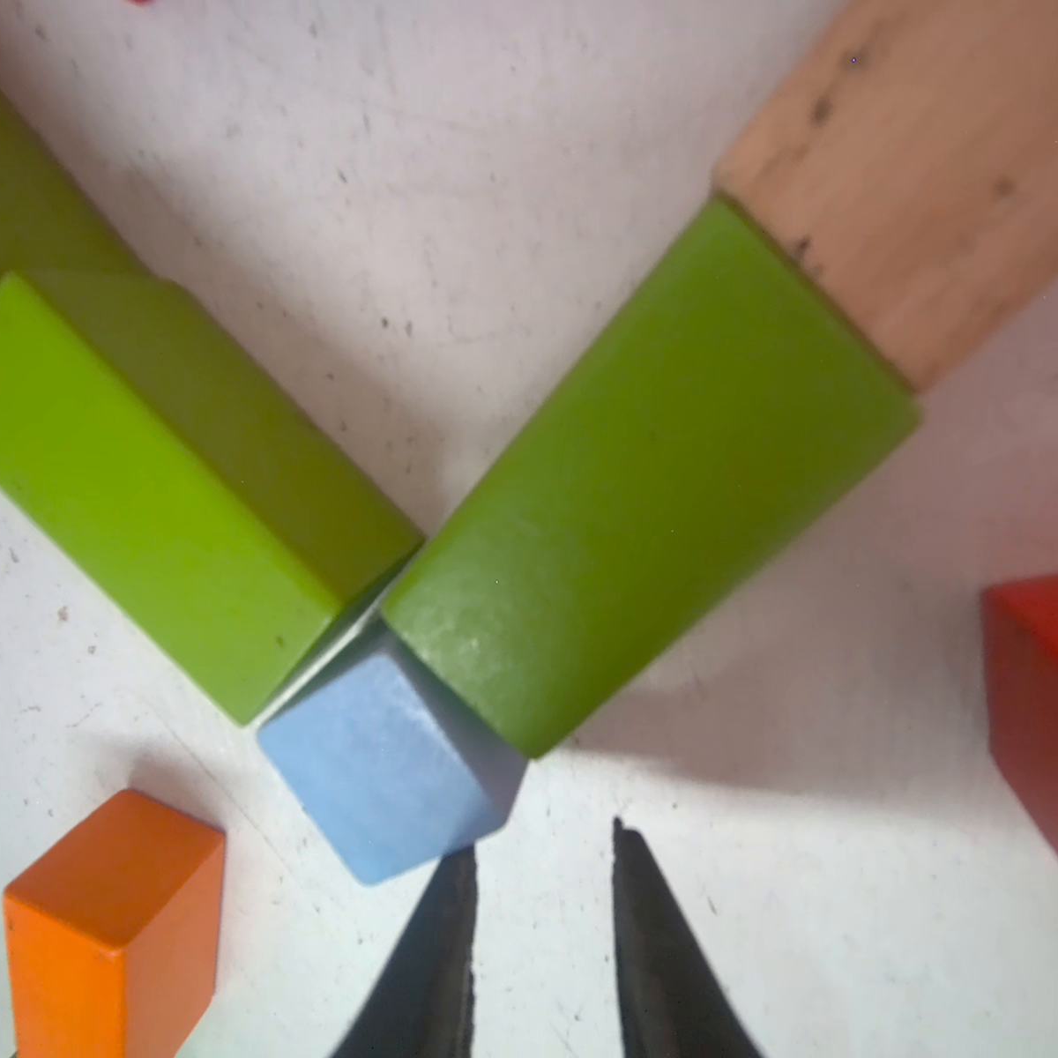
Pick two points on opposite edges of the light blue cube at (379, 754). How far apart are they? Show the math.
Real span: about 3.1 cm
Edges: (311, 682), (467, 846)
Apparent span = sqrt((467 - 311)^2 + (846 - 682)^2) = 226 px
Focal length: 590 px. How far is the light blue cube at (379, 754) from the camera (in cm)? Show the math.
Distance from the camera = focal length * real span / apparent span = 590 * 3.1 / 226 = 8.1 cm
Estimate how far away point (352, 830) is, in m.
0.09
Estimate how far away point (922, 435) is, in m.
0.09
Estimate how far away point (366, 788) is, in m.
0.09
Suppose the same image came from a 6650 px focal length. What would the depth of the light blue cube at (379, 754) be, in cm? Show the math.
Distance from the camera = focal length * real span / apparent span = 6650 * 3.1 / 226 = 91.2 cm
